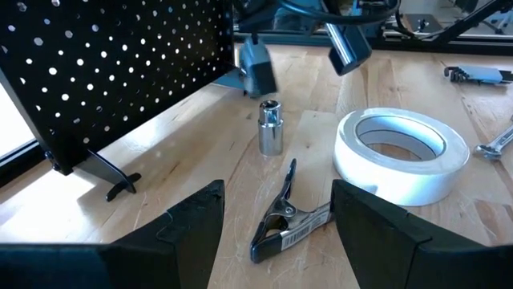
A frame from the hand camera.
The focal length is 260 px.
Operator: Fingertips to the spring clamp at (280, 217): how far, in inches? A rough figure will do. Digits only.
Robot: 4
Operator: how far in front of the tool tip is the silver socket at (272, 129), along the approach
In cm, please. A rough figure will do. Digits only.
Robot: 16
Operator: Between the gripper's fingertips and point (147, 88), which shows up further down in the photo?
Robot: the gripper's fingertips
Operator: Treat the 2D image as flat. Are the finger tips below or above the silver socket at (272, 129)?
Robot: below
